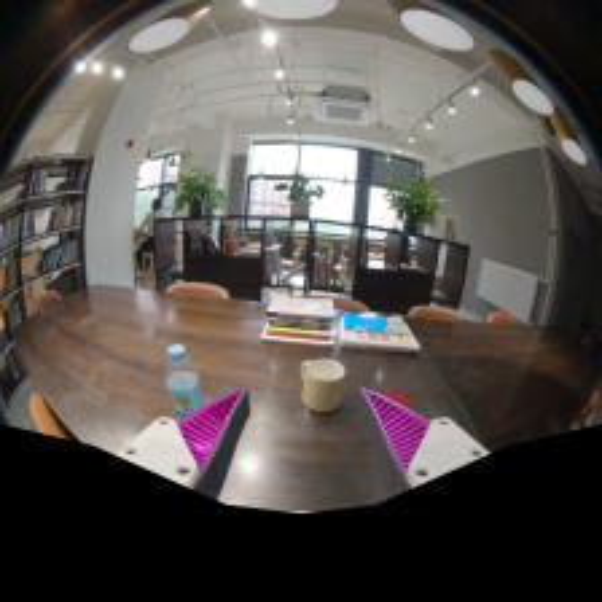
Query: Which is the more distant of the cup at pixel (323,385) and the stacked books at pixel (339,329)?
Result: the stacked books
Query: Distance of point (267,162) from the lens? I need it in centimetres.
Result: 566.0 centimetres
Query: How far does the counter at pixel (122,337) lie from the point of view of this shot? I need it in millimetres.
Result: 642 millimetres
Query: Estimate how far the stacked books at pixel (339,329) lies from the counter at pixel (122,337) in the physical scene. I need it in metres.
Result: 0.796 metres
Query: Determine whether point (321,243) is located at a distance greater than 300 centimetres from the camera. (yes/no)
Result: yes
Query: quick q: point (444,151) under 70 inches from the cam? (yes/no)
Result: no
